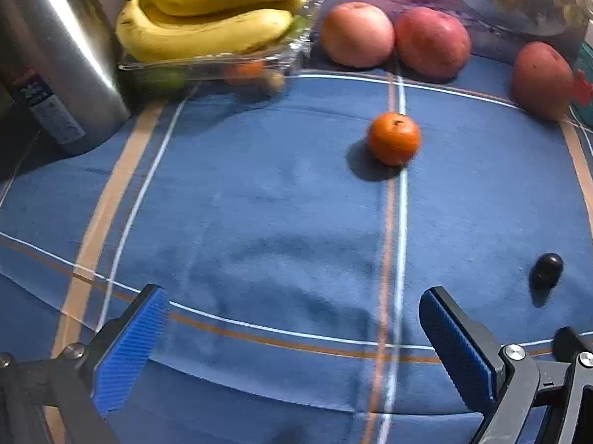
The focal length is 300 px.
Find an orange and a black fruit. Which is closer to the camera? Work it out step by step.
Orange: pixel (393, 138), depth ≈ 19.8 cm
Black fruit: pixel (546, 269), depth ≈ 14.8 cm
Compare the depths: 14.8 < 19.8
Closer: black fruit
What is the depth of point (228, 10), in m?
0.24
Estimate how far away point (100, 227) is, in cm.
21.3
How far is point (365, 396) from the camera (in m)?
0.14
